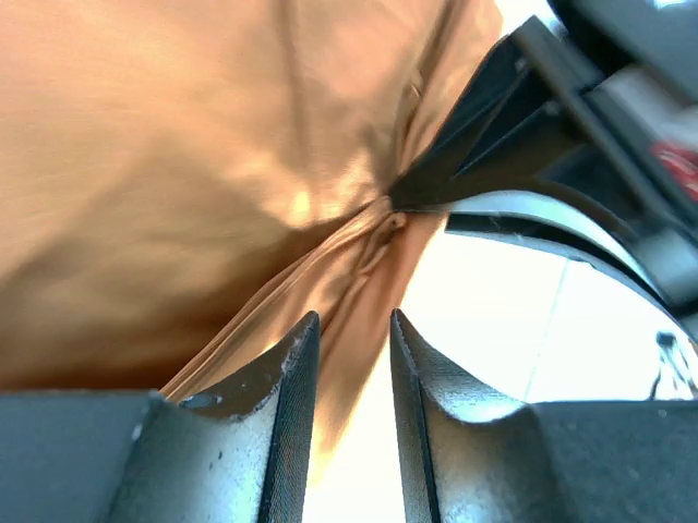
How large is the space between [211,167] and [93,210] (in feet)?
0.12

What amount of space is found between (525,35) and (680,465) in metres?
0.14

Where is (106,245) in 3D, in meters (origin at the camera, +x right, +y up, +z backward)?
(-0.070, 0.005, -0.119)

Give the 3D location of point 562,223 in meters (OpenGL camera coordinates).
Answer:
(0.065, 0.012, -0.134)

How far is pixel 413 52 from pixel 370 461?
201mm

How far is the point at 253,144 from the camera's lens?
146 millimetres

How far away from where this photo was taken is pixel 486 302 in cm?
28.0

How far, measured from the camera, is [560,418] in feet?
0.11

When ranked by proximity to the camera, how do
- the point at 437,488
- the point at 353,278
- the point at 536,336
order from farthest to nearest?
1. the point at 536,336
2. the point at 353,278
3. the point at 437,488

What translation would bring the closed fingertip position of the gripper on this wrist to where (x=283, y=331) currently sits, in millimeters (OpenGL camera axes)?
(-26, -7, -14)

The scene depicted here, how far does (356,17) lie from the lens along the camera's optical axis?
0.17 m

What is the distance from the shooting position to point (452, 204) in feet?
0.53

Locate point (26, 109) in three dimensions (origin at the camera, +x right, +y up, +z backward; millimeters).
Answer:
(-80, 37, -102)

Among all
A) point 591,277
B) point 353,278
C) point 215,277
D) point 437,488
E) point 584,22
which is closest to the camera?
point 437,488

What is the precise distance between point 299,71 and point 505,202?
8.6cm

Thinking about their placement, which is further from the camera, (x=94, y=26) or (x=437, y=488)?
(x=94, y=26)

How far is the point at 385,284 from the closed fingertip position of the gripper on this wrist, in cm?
4.3

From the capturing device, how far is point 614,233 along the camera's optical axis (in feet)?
0.31

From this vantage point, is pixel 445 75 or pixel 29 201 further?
pixel 445 75

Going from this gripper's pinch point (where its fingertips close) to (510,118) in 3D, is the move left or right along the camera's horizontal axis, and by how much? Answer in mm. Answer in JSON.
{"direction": "right", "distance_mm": 55}

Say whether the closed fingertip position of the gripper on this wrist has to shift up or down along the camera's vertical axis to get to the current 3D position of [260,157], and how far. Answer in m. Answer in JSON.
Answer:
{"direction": "up", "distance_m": 0.055}

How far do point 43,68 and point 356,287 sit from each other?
127mm

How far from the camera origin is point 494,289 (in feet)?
0.93

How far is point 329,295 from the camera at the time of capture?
178 millimetres

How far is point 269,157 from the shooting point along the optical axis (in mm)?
151

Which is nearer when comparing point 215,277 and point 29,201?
point 29,201

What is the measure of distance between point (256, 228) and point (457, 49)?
13.8cm
